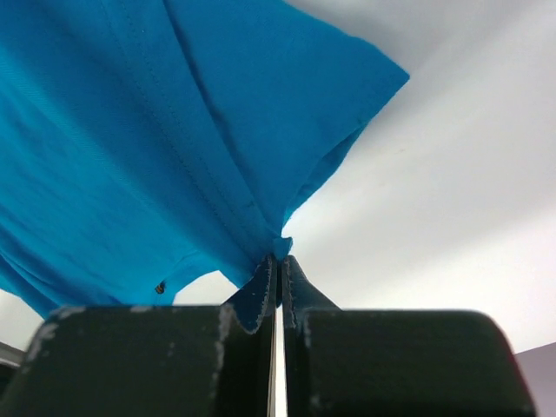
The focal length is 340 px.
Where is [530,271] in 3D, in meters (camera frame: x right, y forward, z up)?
(0.168, 0.227, -0.041)

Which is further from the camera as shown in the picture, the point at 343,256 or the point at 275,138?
the point at 343,256

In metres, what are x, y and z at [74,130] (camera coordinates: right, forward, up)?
(-0.105, 0.170, 0.041)

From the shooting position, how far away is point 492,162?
7.11 inches

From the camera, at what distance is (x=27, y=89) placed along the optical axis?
0.519 feet

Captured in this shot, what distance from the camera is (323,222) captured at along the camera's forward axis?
0.216 metres

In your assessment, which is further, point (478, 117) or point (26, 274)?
point (26, 274)

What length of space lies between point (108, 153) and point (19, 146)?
52 millimetres

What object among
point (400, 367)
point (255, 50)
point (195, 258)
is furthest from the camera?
point (195, 258)

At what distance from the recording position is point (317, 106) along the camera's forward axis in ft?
0.526

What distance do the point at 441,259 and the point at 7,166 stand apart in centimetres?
26.8

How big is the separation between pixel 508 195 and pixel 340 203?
9.6 cm

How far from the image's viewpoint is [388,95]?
15.3 centimetres

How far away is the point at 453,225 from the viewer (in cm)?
20.8

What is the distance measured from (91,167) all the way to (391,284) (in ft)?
0.688

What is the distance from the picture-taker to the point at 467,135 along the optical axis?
171mm

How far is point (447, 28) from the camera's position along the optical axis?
140 mm

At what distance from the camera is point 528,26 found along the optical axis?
0.137m

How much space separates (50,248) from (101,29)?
149mm

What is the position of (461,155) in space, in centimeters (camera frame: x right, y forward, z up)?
(9.6, 17.9, 2.9)

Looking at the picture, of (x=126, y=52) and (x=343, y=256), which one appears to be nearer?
(x=126, y=52)

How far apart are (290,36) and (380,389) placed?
14.4 cm

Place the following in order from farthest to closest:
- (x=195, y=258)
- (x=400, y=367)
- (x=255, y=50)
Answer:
(x=195, y=258) > (x=255, y=50) > (x=400, y=367)
